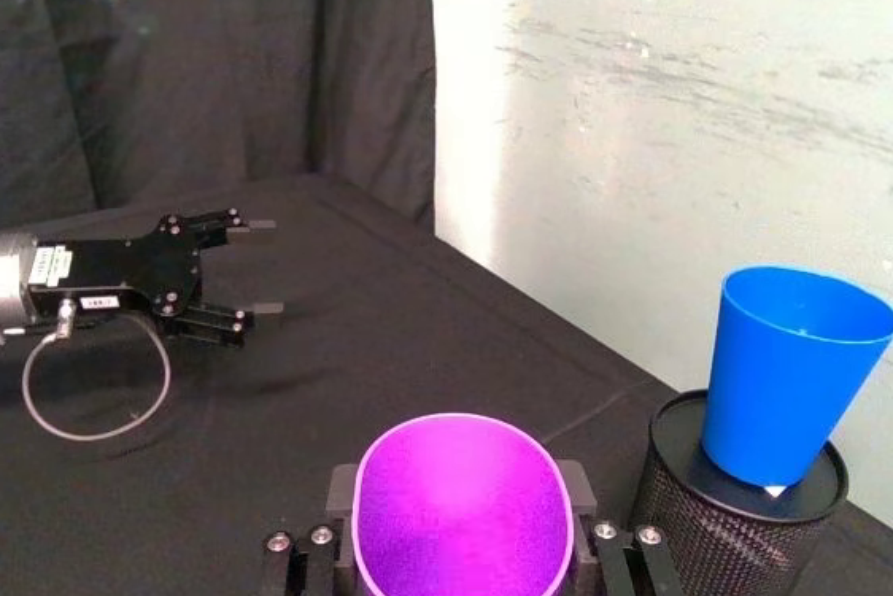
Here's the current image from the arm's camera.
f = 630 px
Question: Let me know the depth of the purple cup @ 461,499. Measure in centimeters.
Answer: Roughly 17.1 centimeters.

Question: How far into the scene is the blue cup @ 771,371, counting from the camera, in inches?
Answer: Roughly 9.4 inches.

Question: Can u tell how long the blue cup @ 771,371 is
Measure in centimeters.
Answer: Roughly 9.3 centimeters.

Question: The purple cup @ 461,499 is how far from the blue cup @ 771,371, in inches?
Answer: Roughly 5.7 inches.

